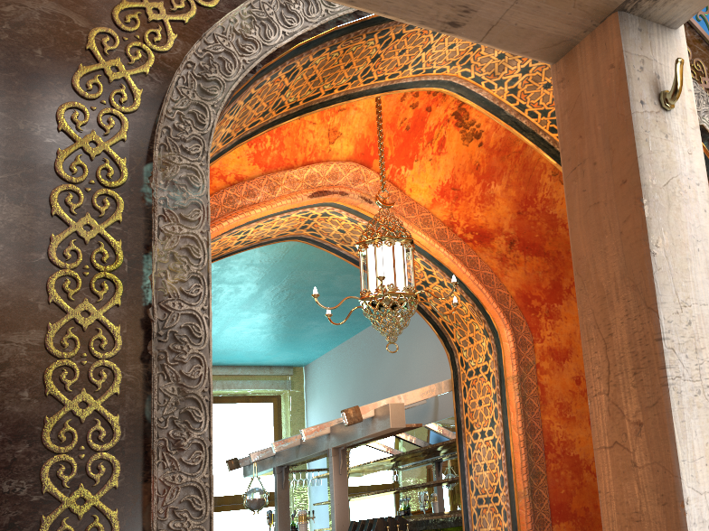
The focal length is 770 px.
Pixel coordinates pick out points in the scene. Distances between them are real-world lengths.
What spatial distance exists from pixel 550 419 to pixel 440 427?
2.47 meters

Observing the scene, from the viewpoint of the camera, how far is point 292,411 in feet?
48.5

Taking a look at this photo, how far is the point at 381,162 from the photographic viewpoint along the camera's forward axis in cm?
669

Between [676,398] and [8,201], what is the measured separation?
2.64 m

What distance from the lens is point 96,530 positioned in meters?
2.94

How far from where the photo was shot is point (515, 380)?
7.50m

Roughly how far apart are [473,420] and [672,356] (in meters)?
6.88

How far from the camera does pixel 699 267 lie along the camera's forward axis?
1.54 m

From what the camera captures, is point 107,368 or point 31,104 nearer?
point 107,368

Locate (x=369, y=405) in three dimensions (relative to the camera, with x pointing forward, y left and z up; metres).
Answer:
(8.28, -0.18, -1.50)

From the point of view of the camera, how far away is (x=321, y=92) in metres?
4.91

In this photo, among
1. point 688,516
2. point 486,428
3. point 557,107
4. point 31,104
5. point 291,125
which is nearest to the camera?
point 688,516

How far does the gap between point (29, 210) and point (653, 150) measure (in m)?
2.44

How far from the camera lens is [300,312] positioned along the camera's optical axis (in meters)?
11.4

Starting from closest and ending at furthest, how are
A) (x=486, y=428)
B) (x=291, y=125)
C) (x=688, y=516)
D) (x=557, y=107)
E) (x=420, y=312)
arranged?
1. (x=688, y=516)
2. (x=557, y=107)
3. (x=291, y=125)
4. (x=486, y=428)
5. (x=420, y=312)

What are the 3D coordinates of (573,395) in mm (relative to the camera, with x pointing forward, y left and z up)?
(7812, -2307, -1358)

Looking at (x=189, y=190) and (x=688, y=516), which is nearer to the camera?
(x=688, y=516)

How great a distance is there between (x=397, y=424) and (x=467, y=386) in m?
0.92

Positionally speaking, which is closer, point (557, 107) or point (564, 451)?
point (557, 107)

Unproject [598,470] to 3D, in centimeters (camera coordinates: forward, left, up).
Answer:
(157, -53, -44)

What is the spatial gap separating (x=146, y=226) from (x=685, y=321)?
7.93ft

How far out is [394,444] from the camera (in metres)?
11.1

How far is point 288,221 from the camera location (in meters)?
7.74
